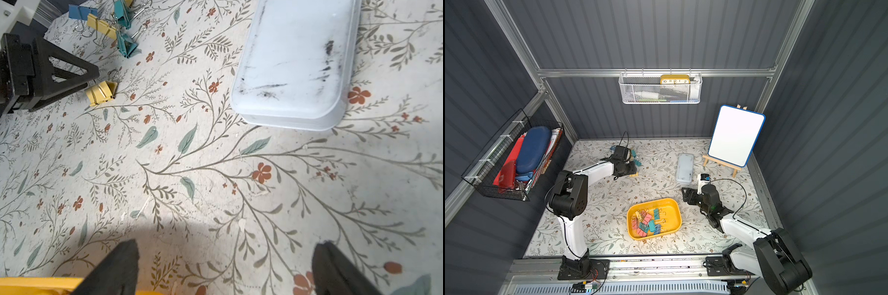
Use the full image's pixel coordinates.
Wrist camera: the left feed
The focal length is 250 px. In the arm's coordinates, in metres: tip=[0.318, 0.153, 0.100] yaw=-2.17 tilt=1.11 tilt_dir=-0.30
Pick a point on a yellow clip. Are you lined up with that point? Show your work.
Yellow clip: at (102, 92)
Going straight down, the gripper lands at: (298, 266)
Offset right in the image ≈ -0.258 m
Offset up in the image ≈ 0.209 m
Image right, in the arm's axes = (cos(yaw), sin(yaw)) = (cos(-2.17), sin(-2.17)) = (-0.564, -0.826)
Image up, in the arm's axes = (-sin(yaw), cos(yaw)) = (0.826, -0.564)
Move = offset right × image right + offset up × image up = -0.258 × (-0.564, -0.826) + 0.209 × (0.826, -0.564) = (0.318, 0.095) m
New position = tip + move = (0.318, 0.153) + (0.318, 0.095) = (0.636, 0.248) m
Distance to move = √(0.318² + 0.095²) = 0.332 m
Lined up (within 0.02 m)? 0.332 ≥ 0.02, so no
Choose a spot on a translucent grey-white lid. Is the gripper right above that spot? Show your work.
Translucent grey-white lid: at (302, 21)
Going straight down, the gripper lands at: (298, 266)
Offset right in the image ≈ 0.037 m
Offset up in the image ≈ 0.157 m
Image right, in the arm's axes = (cos(yaw), sin(yaw)) = (cos(-2.17), sin(-2.17)) = (-0.564, -0.826)
Image up, in the arm's axes = (-sin(yaw), cos(yaw)) = (0.826, -0.564)
Move = offset right × image right + offset up × image up = 0.037 × (-0.564, -0.826) + 0.157 × (0.826, -0.564) = (0.109, -0.119) m
New position = tip + move = (0.318, 0.153) + (0.109, -0.119) = (0.427, 0.034) m
Distance to move = √(0.109² + (-0.119)²) = 0.161 m
Lined up (within 0.02 m)? 0.161 ≥ 0.02, so no
